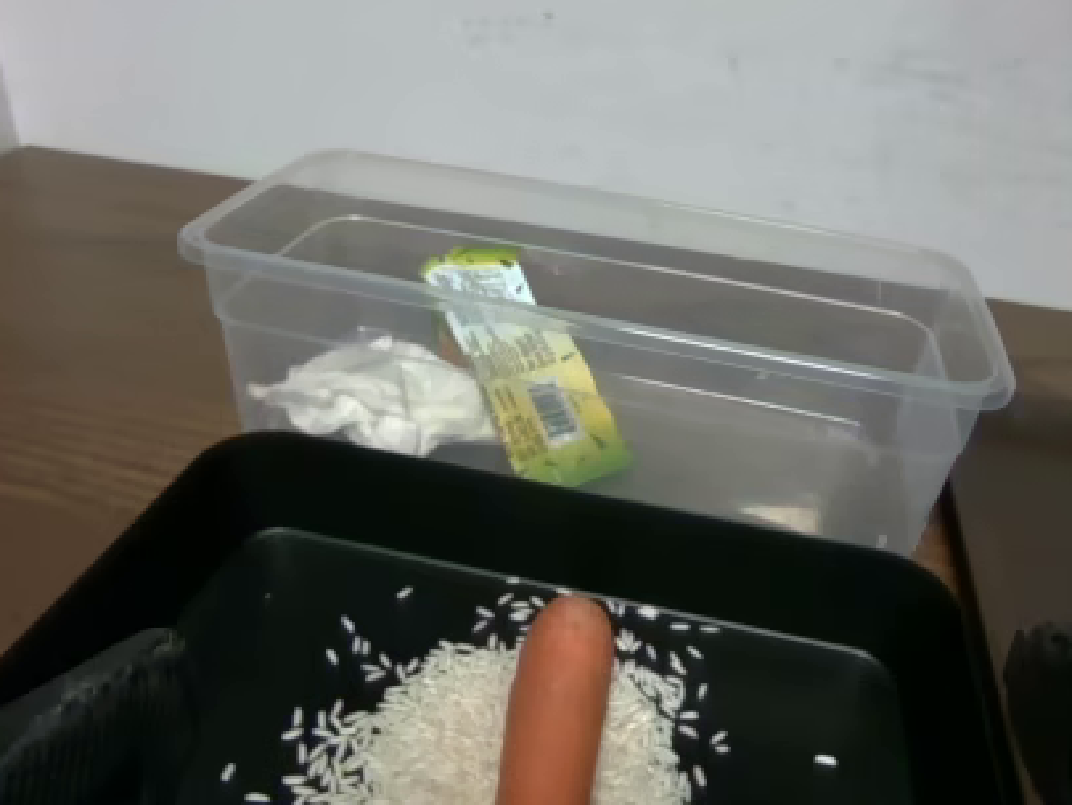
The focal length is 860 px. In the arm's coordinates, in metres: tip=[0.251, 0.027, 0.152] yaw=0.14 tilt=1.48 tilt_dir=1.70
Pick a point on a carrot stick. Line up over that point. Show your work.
Carrot stick: at (546, 724)
Where the gripper would land: below the image
Offset right in the image ≈ 0.001 m
Offset up in the image ≈ 0.091 m
Image right, in the arm's axes = (cos(yaw), sin(yaw)) = (cos(0.14), sin(0.14)) = (0.990, 0.140)
Image up, in the arm's axes = (-sin(yaw), cos(yaw)) = (-0.140, 0.990)
Move = offset right × image right + offset up × image up = 0.001 × (0.990, 0.140) + 0.091 × (-0.140, 0.990) = (-0.012, 0.090) m
New position = tip + move = (0.251, 0.027) + (-0.012, 0.090) = (0.239, 0.117) m
Length of the move = √((-0.012)² + 0.090²) = 0.091 m
Lined up before the move (within 0.02 m)? 0.091 ≥ 0.02, so no
